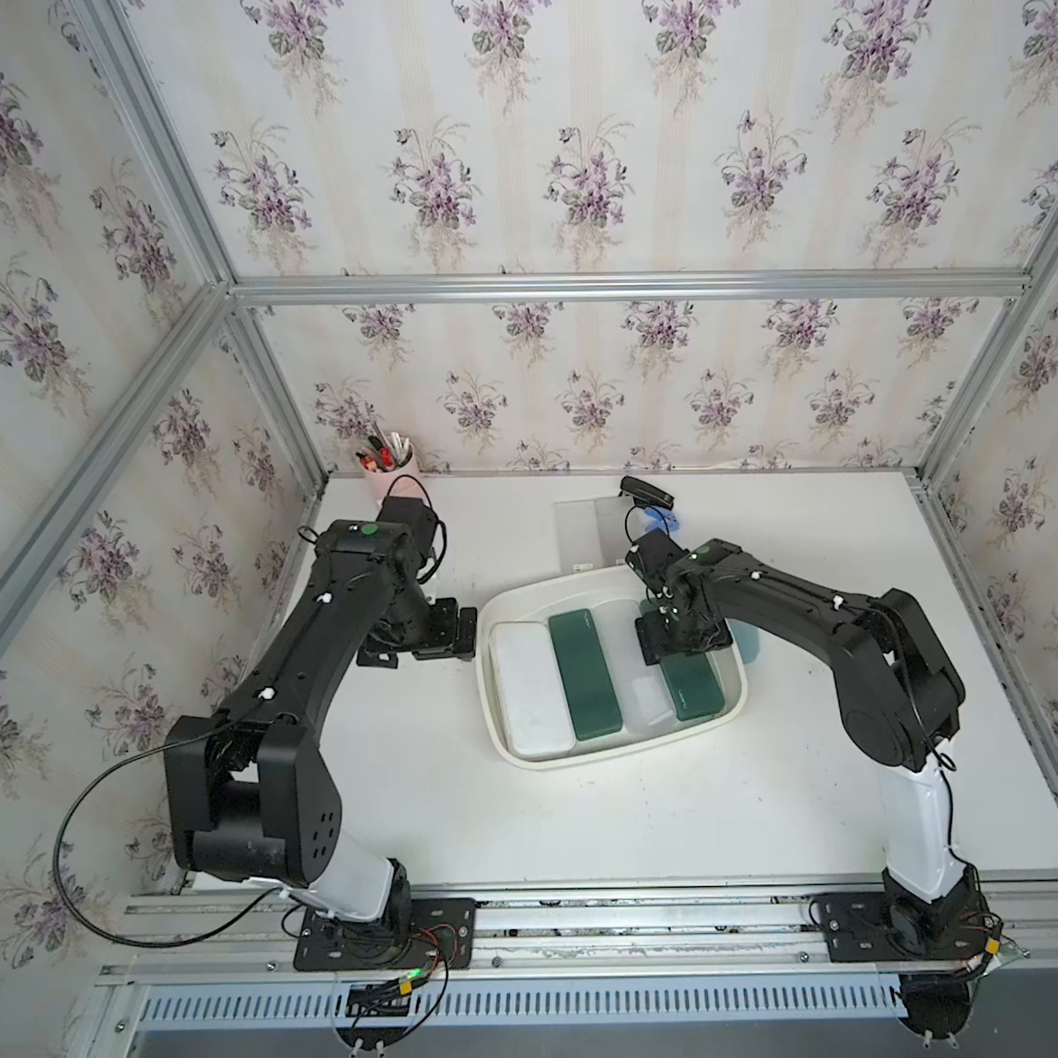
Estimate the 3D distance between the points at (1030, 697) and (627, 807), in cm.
65.9
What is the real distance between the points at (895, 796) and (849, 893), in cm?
25.2
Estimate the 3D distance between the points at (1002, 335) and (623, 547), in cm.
69.5
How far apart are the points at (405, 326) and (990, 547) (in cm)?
105.1
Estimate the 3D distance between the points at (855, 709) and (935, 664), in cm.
7.9
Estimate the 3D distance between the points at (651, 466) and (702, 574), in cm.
60.4
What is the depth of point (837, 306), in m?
1.028
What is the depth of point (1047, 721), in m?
0.974
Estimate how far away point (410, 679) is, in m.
0.872
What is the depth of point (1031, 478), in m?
1.011
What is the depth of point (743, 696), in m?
0.858
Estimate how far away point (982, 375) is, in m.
1.086
